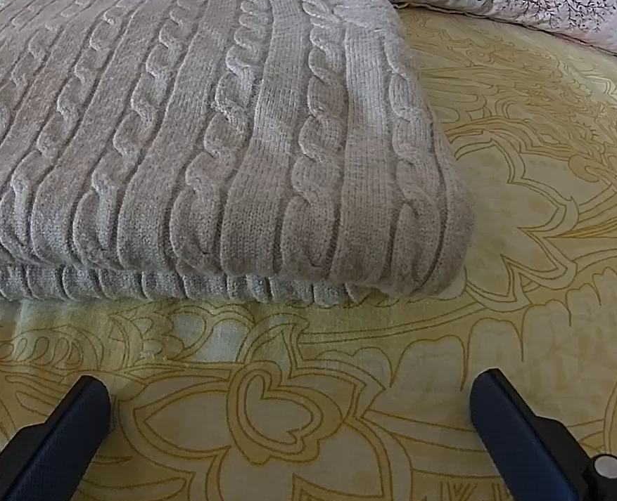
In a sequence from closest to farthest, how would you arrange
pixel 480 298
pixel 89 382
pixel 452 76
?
pixel 89 382 < pixel 480 298 < pixel 452 76

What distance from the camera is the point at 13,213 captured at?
0.10 m

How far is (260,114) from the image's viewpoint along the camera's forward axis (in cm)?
12.6

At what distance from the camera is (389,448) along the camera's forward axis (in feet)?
0.34

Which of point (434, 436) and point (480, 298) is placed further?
point (480, 298)

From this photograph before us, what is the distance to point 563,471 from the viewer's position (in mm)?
64

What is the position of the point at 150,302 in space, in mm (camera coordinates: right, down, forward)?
(-49, 16, 130)

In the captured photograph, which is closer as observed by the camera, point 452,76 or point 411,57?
point 411,57

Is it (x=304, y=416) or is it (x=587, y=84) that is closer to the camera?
(x=304, y=416)

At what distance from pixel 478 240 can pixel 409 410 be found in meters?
0.07

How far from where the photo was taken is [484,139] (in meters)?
0.19

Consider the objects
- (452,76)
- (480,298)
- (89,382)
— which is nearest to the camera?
(89,382)

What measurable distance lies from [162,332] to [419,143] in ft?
0.31

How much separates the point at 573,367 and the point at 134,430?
13.4 cm

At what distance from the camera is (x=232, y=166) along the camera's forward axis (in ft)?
0.37

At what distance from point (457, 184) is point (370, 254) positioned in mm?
31

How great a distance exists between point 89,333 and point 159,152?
0.197 feet

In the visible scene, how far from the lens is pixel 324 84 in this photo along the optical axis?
0.14 meters

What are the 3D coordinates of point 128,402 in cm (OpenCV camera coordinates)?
(-5.0, 4.2, 10.8)

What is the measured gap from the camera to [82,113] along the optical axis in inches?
4.88

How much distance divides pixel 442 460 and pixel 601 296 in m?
0.09

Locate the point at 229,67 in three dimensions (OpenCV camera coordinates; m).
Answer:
(-0.026, -0.062, 0.136)

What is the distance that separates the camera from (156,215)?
0.332 feet
